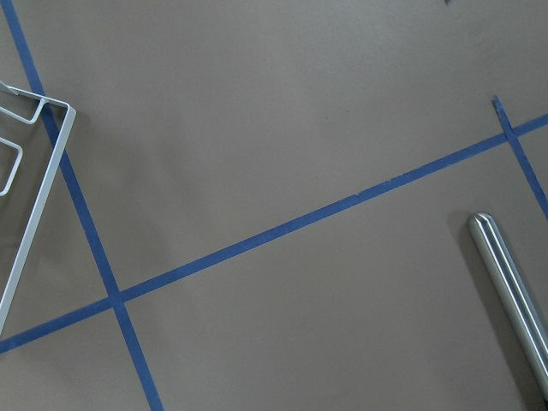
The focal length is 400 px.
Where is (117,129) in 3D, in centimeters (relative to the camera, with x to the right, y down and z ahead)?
(-14.3, -7.1, 36.4)

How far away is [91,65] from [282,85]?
179 mm

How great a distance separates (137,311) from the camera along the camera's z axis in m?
0.35

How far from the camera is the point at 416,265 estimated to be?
0.37 meters

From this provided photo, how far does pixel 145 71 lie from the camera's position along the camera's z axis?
0.37m

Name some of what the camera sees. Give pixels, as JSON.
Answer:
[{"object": "white wire rack", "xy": [51, 160]}]

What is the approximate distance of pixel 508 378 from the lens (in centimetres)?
36.2

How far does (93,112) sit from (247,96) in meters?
0.14

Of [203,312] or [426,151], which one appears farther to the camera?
[426,151]

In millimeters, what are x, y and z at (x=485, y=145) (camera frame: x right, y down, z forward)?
(206, -60, 388)

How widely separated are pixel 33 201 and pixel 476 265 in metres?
0.41

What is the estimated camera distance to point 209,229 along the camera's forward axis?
0.36m

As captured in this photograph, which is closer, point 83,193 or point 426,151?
point 83,193

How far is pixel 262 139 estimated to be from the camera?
373 millimetres

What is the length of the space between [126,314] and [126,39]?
0.830 ft

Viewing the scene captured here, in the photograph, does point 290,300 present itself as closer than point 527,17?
Yes

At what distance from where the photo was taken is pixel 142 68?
0.37 meters

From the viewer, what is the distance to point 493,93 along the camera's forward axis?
39.6cm
